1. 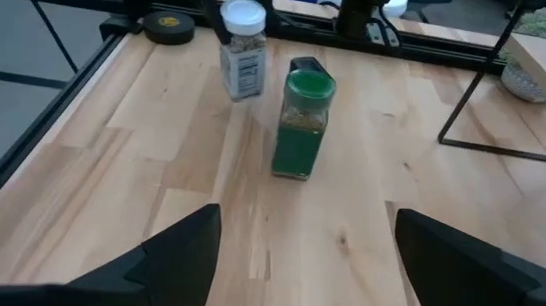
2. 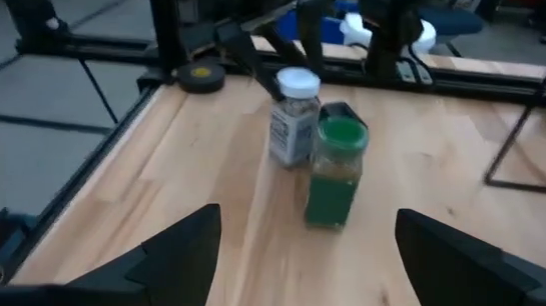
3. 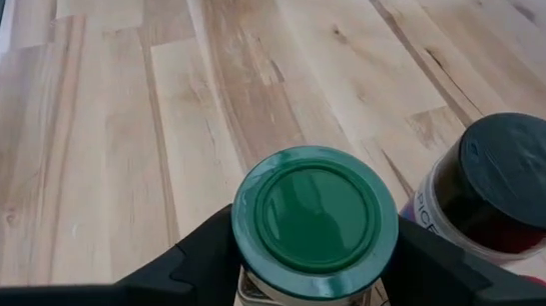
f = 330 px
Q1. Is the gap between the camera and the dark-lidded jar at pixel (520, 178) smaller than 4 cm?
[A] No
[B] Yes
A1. A

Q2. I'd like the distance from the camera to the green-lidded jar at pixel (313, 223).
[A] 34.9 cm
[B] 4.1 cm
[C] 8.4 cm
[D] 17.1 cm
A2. C

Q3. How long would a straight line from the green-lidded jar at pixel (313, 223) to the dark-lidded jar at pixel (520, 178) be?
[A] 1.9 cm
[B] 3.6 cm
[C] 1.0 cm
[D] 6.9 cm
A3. D

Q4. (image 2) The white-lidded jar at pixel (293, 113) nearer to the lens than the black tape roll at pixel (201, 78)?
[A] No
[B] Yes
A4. B

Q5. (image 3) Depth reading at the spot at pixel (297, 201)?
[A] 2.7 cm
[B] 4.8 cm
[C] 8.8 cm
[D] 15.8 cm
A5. C

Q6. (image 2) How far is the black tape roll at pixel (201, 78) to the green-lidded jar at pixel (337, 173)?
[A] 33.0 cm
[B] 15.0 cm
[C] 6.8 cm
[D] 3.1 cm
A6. A

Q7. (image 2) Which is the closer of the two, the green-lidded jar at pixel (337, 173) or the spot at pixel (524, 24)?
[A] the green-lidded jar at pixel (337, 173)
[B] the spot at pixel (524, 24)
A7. A

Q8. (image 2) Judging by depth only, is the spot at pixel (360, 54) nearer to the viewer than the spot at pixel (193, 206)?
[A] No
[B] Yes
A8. A

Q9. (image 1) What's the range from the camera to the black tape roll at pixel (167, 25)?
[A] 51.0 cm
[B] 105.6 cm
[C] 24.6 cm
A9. A

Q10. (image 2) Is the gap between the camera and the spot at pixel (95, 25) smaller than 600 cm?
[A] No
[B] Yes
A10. B

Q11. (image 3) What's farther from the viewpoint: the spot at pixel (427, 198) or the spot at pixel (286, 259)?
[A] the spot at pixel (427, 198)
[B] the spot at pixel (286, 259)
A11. A

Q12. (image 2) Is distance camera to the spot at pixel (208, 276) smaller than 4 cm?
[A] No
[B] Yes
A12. A

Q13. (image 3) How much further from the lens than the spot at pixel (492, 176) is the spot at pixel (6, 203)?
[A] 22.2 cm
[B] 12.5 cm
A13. B

